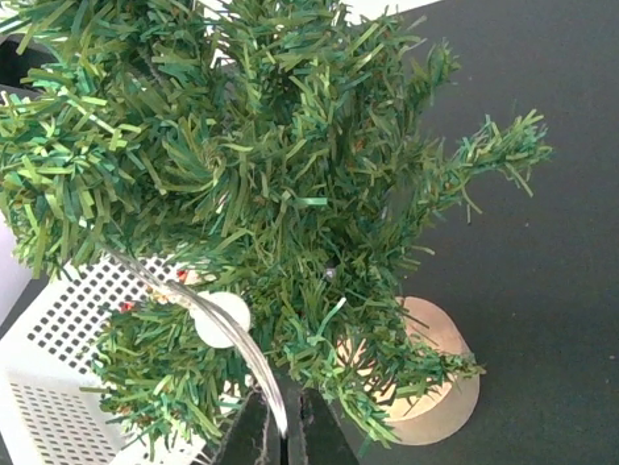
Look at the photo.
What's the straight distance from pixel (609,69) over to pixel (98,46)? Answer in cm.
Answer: 48.8
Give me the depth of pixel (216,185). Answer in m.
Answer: 0.147
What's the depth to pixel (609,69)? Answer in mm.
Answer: 497
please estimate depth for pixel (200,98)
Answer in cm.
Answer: 19.8
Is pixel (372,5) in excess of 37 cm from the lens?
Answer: Yes.
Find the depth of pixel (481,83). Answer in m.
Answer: 0.568
